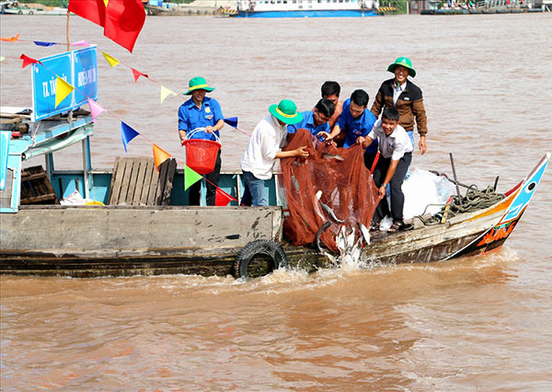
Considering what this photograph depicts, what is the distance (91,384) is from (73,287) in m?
4.26

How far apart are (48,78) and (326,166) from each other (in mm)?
3150

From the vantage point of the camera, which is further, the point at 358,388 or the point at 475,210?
the point at 475,210

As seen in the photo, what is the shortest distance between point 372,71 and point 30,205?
46.3 m

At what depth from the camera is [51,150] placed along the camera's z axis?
55.5 feet

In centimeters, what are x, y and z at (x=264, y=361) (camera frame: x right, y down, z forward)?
(-10, 146, 1359)

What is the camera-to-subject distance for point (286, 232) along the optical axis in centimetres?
1725

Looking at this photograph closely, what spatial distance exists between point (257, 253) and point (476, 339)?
9.54 ft

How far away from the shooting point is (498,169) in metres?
30.2

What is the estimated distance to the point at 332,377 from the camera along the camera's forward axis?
42.5 feet

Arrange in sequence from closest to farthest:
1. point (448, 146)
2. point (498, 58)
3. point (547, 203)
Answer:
point (547, 203)
point (448, 146)
point (498, 58)

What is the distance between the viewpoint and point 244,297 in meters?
16.3

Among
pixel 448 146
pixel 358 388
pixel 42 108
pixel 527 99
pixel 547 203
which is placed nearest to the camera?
pixel 358 388

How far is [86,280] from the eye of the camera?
1705 centimetres

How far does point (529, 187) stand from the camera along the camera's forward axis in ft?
58.9

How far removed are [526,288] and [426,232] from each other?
1.40 meters

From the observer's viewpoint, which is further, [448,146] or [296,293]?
[448,146]

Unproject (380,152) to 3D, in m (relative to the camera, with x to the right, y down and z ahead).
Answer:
(1.15, -0.48, 16.98)

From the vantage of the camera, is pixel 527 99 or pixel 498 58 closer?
pixel 527 99

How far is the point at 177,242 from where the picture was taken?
1656 centimetres

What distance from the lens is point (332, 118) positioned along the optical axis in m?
17.2

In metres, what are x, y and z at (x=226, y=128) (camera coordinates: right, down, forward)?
(-1.23, -1.69, 38.50)

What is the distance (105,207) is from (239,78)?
42.2m
